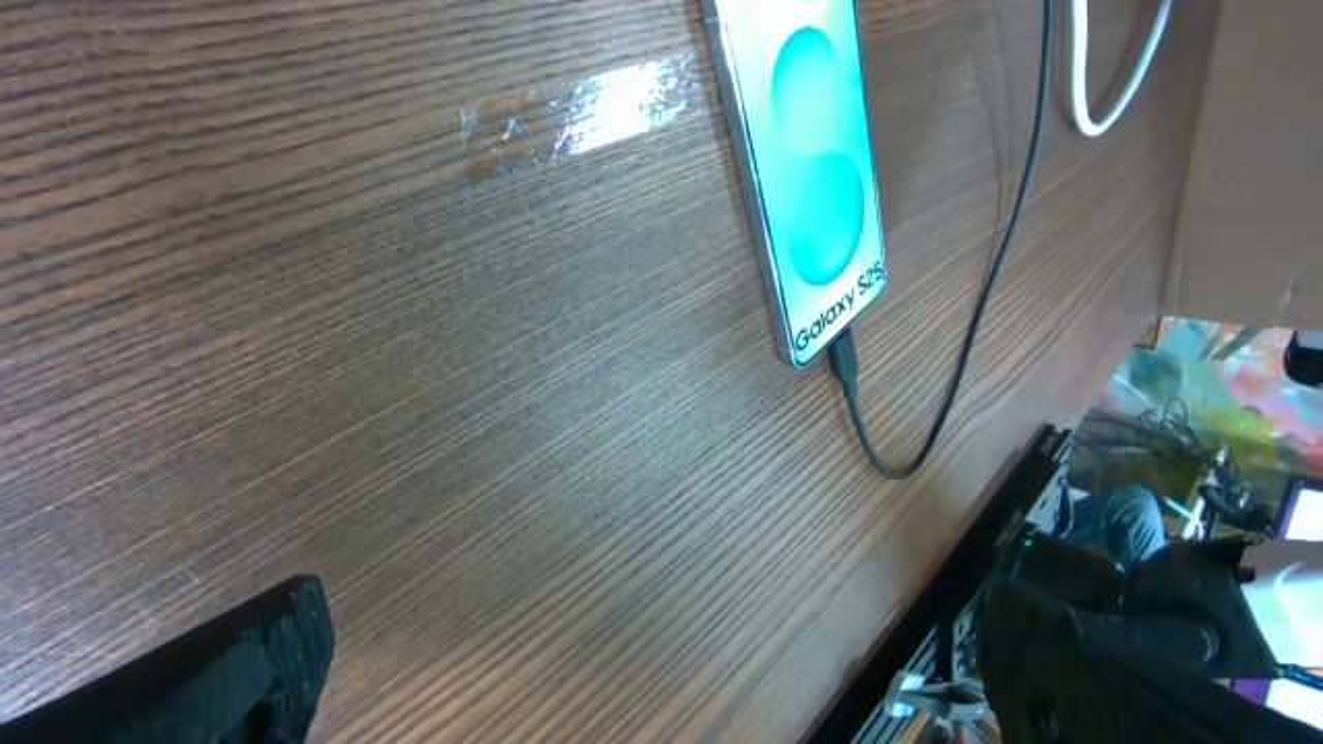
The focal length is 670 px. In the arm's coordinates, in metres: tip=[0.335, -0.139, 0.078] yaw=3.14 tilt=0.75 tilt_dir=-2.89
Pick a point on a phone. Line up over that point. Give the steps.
Phone: at (782, 42)
Where the gripper would land: (395, 428)
Gap right in the image ≈ 0.136 m
Gap up in the image ≈ 0.103 m
Image right, in the arm's axes = (cos(yaw), sin(yaw)) = (cos(3.14), sin(3.14)) = (-1.000, 0.002)
Image up, in the arm's axes = (-sin(yaw), cos(yaw)) = (-0.002, -1.000)
Move = gap right × image right + gap up × image up = 0.136 × (-1.000, 0.002) + 0.103 × (-0.002, -1.000) = (-0.136, -0.103) m
Goal = tip + move = (0.335, -0.139) + (-0.136, -0.103) = (0.199, -0.242) m
Distance to move = √((-0.136)² + (-0.103)²) = 0.171 m
Lined up before moving (within 0.02 m)? 0.171 ≥ 0.02, so no
